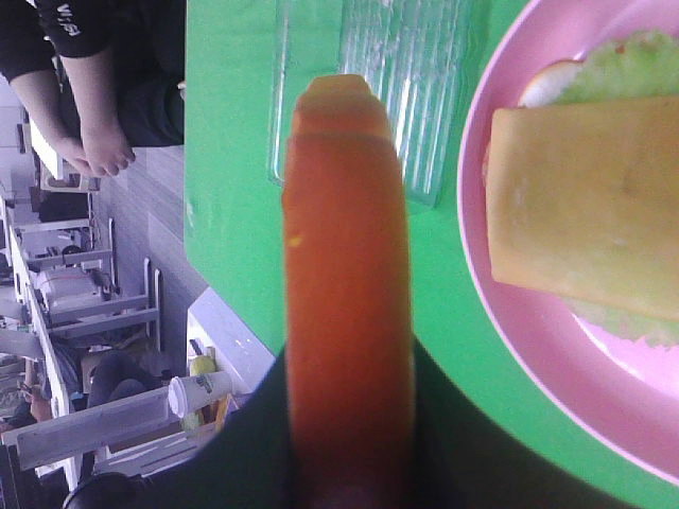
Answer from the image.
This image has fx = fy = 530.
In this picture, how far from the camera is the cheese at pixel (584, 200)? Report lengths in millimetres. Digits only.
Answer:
212
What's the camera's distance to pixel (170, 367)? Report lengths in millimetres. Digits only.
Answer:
2949
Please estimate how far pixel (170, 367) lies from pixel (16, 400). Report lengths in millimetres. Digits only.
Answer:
766
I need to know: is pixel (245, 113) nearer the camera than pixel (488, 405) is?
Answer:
no
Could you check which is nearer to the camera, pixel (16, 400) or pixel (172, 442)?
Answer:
pixel (172, 442)
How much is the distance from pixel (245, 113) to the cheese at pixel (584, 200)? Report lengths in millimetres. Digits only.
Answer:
377
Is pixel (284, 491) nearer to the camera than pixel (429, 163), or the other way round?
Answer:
pixel (284, 491)
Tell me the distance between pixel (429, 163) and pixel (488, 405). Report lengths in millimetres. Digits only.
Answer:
146
